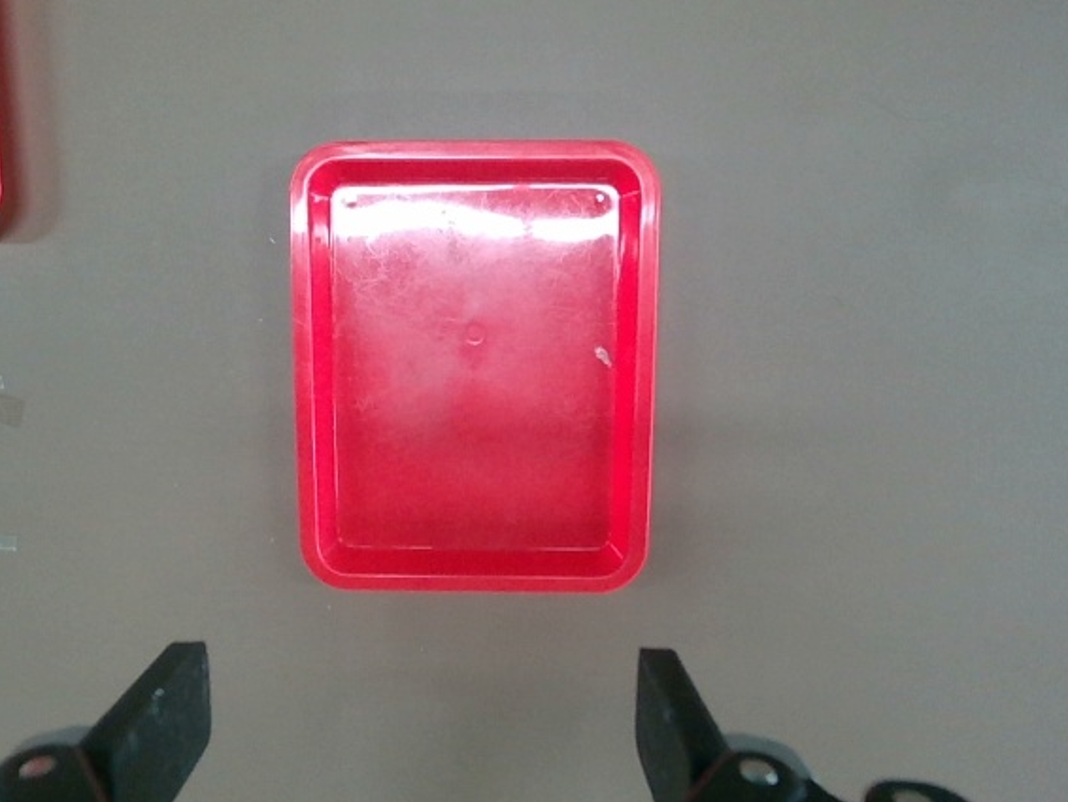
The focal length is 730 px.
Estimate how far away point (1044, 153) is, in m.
0.534
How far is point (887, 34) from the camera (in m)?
0.526
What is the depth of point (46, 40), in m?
0.541
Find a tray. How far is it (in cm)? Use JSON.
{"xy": [476, 280], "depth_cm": 55.6}
